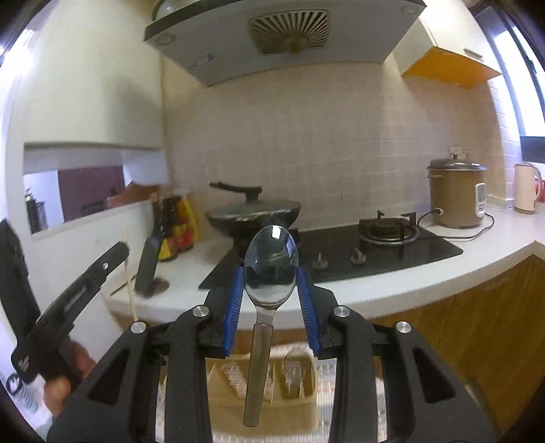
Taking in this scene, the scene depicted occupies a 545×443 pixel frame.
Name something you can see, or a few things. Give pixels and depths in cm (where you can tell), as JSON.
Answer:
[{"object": "brown rice cooker", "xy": [456, 196]}, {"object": "lidded wok", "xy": [253, 211], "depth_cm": 54.3}, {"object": "white counter", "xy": [408, 279], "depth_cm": 37.0}, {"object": "black hob", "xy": [381, 248], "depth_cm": 54.5}, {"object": "striped cloth", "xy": [326, 400]}, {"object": "beige slotted utensil basket", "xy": [272, 405]}]

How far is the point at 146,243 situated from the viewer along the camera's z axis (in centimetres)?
53.3

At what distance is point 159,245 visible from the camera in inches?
20.14

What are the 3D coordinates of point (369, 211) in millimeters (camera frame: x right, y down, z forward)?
(449, -51, 888)

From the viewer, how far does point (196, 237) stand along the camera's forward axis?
3.246 feet

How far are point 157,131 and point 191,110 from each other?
19.7cm

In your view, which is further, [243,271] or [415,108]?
[415,108]

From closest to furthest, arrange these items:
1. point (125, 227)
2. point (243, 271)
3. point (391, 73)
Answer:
1. point (243, 271)
2. point (125, 227)
3. point (391, 73)

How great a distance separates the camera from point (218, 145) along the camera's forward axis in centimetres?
91.1

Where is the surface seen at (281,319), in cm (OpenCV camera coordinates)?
(2.0, 19.2, 38.4)

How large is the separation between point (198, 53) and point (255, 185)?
2.069 ft

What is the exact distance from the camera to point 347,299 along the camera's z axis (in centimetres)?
36.8

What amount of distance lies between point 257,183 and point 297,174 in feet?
0.60

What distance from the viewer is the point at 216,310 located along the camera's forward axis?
3.23 inches

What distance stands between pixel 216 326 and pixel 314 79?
1010 mm

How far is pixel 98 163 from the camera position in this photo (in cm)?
73.4

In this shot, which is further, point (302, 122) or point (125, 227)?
point (302, 122)

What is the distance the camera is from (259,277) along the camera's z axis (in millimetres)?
122
